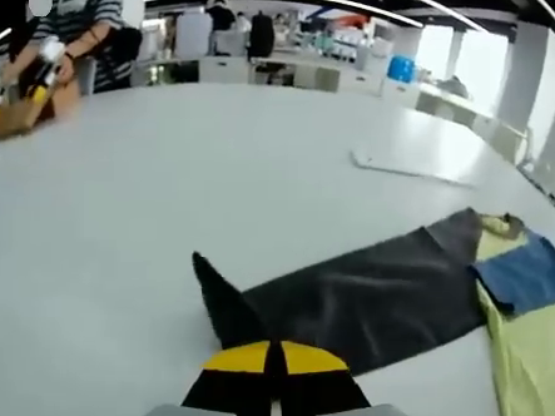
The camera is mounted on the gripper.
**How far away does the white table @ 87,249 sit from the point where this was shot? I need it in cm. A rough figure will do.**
Approx. 23 centimeters

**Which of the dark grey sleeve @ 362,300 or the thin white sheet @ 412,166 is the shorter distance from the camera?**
The dark grey sleeve

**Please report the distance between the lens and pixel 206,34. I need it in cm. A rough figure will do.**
Approx. 179 centimeters

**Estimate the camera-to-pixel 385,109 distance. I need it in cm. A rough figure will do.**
Approx. 85 centimeters

